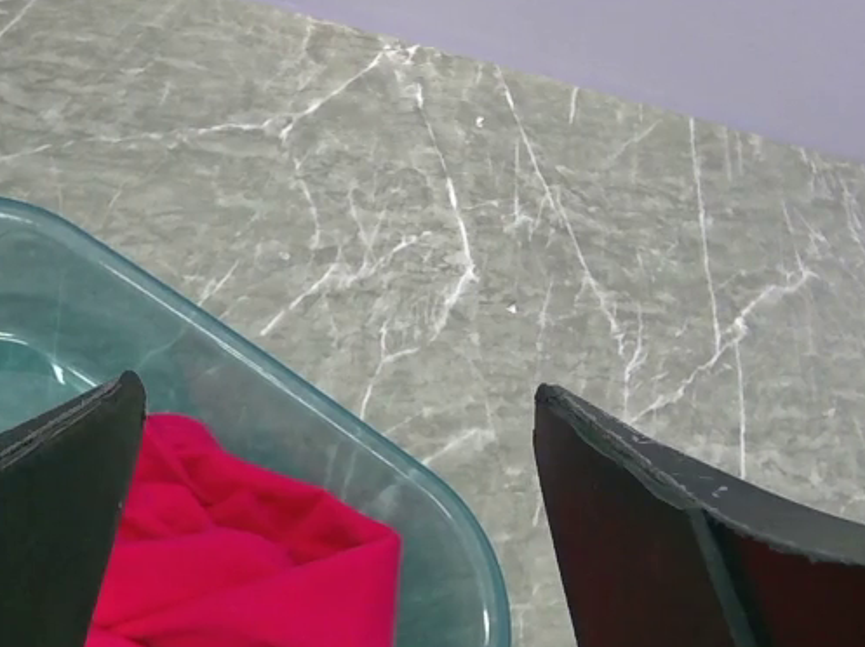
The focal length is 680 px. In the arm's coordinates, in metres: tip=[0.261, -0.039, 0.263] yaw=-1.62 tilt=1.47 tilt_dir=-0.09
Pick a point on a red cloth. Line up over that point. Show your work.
Red cloth: pixel (248, 607)
Spot straight below the gripper: (214, 573)
Gap right in the image ≈ 0.014 m
Gap up in the image ≈ -0.014 m
Image right, in the arm's axes = (cos(yaw), sin(yaw)) = (cos(-1.62), sin(-1.62)) = (-0.049, -0.999)
Image up, in the arm's axes = (-sin(yaw), cos(yaw)) = (0.999, -0.049)
Move = gap right · image right + gap up · image up = 0.014 · (-0.049, -0.999) + (-0.014) · (0.999, -0.049) = (-0.015, -0.013) m
Goal = tip + move = (0.261, -0.039) + (-0.015, -0.013) = (0.246, -0.052) m
Distance to move = √((-0.015)² + (-0.013)²) = 0.01985 m
Lined up to begin with (within 0.02 m)? 0.01985 < 0.02, so yes
